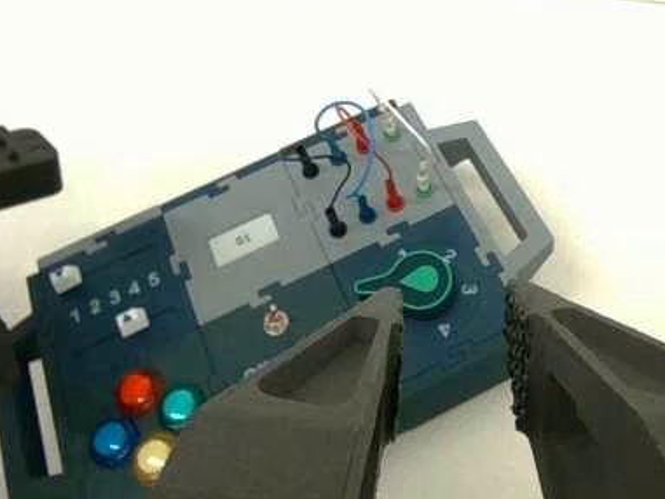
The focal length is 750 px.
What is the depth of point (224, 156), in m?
0.69
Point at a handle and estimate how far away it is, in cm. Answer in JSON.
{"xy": [461, 140], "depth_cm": 56.6}
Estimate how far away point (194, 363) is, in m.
0.51
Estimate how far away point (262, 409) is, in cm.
8.2
